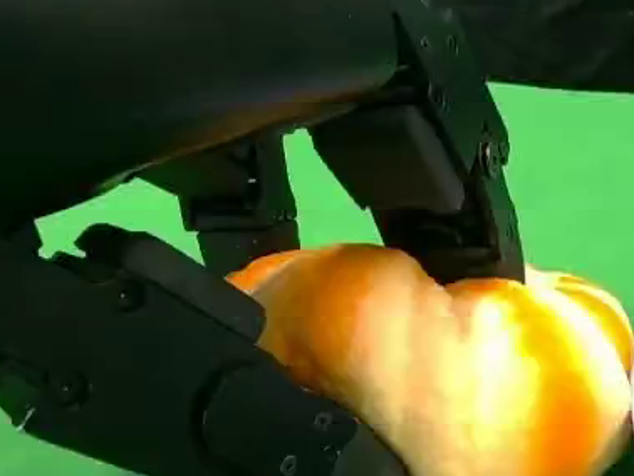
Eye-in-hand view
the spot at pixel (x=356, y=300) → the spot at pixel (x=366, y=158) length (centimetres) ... 2.7
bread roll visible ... yes
